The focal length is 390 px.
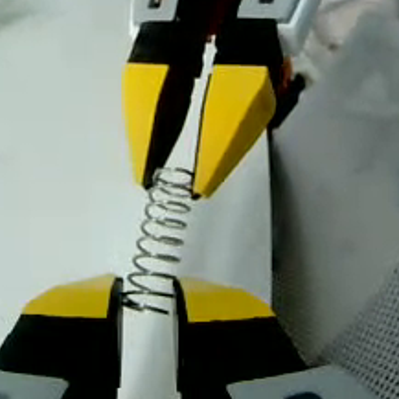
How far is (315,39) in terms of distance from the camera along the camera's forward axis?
3.097 feet

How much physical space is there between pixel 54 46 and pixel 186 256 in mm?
413

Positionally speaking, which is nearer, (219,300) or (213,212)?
(219,300)

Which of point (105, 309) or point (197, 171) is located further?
point (197, 171)

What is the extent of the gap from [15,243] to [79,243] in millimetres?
41

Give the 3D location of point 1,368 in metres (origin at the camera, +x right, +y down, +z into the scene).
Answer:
(-0.038, 0.037, 0.067)

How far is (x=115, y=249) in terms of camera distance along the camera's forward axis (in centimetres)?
23.8

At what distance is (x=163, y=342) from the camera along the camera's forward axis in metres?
0.19

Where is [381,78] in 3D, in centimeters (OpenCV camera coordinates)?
(13.7, -8.0, 25.4)

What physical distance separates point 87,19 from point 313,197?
0.57m

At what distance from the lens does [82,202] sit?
0.26 m

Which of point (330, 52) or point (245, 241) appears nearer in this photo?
point (245, 241)

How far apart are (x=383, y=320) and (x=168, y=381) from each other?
0.12 m

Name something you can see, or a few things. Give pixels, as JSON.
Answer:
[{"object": "spring", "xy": [159, 227]}]

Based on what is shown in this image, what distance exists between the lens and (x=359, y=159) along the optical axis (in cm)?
25.7

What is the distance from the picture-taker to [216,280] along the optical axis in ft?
0.76

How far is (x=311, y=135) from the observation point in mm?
312

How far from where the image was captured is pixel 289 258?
266 mm
